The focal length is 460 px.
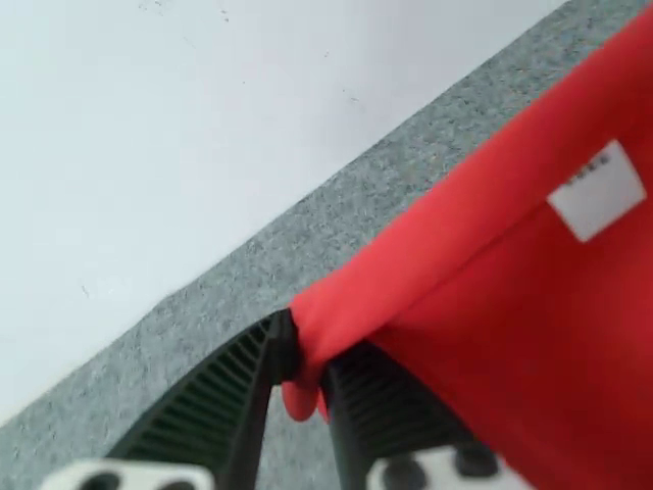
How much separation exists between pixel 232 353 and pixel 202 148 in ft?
0.635

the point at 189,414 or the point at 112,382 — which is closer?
the point at 189,414

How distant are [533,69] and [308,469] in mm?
262

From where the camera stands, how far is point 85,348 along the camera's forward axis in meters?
0.364

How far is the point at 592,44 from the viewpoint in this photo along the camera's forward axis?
267mm

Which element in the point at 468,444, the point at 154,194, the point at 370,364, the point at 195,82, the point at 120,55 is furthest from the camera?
the point at 154,194

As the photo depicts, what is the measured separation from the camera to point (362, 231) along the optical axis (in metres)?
0.288

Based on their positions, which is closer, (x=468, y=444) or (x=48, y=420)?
(x=468, y=444)

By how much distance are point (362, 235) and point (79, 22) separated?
18.2cm

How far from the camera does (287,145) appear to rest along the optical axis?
11.71 inches

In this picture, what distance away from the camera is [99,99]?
23.3 centimetres

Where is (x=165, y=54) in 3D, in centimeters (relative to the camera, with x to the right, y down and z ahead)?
(-7.9, -9.5, 23.0)

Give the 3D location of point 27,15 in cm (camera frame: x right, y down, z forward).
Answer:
(-12.8, -9.9, 19.6)

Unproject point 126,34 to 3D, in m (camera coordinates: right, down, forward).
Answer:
(-0.093, -0.099, 0.216)

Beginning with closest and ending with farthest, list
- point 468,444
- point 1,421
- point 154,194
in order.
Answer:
1. point 468,444
2. point 154,194
3. point 1,421

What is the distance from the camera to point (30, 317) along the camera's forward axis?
0.322 m

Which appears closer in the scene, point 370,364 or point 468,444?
point 468,444

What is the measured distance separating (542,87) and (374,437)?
25.4 centimetres

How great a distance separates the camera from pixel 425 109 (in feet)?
1.011

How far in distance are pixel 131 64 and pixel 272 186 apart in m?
0.118

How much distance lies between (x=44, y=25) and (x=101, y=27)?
2.3cm

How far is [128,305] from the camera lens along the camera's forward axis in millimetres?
348

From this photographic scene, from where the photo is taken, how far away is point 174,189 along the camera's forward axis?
29.0 cm
